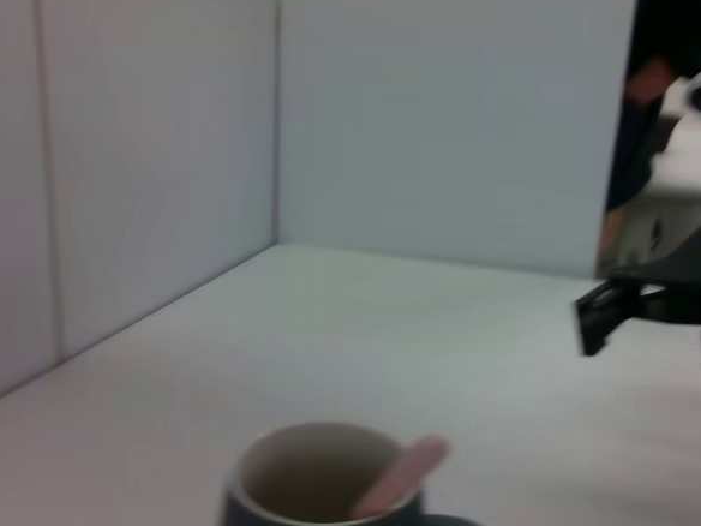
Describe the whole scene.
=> A white tabletop is bordered by pale upright panels at the left and back. A round, open, cup-like object with a pink piece sticking out of it is at the bottom edge, and a dark object reaches in from the right. Beyond the panels at the upper right is a blurry, darker background.
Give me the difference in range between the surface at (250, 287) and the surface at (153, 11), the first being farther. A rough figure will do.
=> 18 cm
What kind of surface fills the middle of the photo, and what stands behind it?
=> It is a plain white tabletop with pale upright panels behind it.
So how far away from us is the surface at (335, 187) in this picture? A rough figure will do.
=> 90 cm
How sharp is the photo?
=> Soft and blurry overall
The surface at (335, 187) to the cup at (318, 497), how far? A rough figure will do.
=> 61 cm
